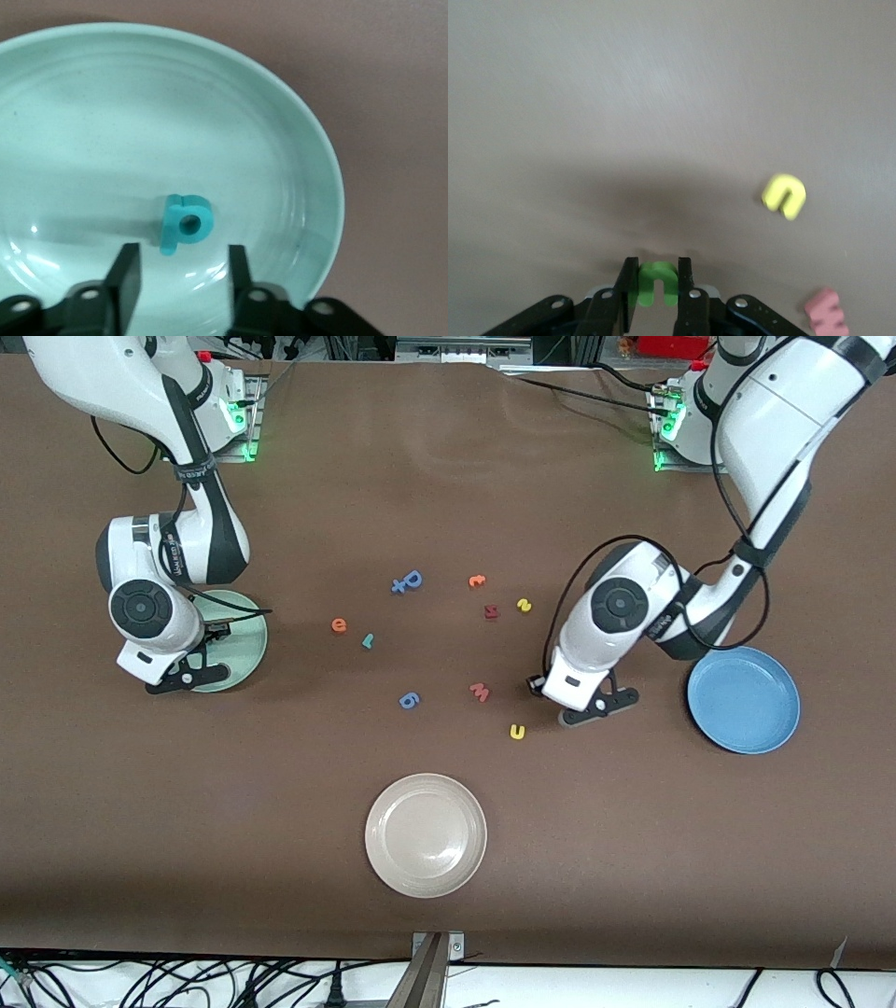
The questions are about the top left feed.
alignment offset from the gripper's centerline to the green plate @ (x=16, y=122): Left by 7.0 centimeters, up by 6.5 centimeters
